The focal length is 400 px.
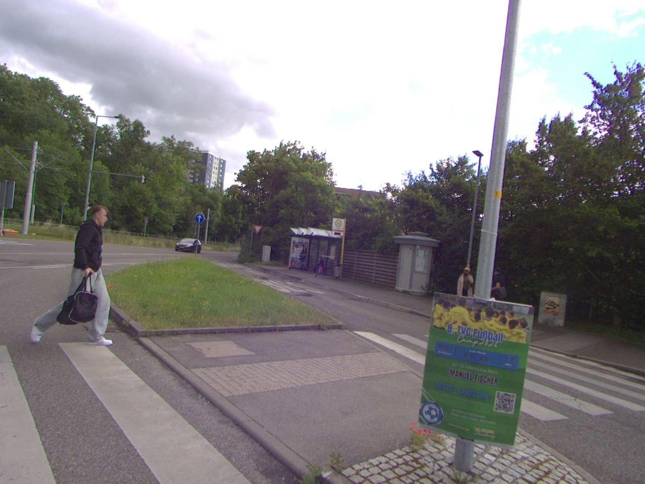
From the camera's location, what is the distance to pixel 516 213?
1414 cm

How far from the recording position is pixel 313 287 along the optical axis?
61.5 feet

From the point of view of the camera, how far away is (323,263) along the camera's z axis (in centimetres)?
2487

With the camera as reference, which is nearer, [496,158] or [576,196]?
[496,158]

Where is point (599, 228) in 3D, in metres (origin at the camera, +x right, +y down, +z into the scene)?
(8.04, -0.39, 11.50)

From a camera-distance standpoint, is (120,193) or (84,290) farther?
(120,193)

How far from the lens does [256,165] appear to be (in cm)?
4038

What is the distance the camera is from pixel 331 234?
2660 cm

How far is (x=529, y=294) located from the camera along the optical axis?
1692 centimetres

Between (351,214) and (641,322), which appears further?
(351,214)

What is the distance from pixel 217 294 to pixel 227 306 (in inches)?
73.6

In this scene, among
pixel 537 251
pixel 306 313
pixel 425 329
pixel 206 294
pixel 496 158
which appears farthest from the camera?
pixel 537 251

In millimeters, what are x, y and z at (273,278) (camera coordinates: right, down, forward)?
(-2576, 1854, 20678)

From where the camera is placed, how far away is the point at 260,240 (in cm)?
3717

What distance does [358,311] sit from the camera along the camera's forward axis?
470 inches

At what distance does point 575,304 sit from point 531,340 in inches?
633

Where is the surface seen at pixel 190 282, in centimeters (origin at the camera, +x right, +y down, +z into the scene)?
(-369, 109, 1114)

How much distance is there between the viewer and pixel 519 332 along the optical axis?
2805 millimetres

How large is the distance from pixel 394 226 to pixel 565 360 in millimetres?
14065

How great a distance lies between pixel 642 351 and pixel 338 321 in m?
9.11

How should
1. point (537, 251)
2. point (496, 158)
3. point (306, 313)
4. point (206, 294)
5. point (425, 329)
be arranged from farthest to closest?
point (537, 251), point (425, 329), point (206, 294), point (306, 313), point (496, 158)

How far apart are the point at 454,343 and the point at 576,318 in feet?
31.7

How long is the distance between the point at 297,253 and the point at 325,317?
61.5 feet
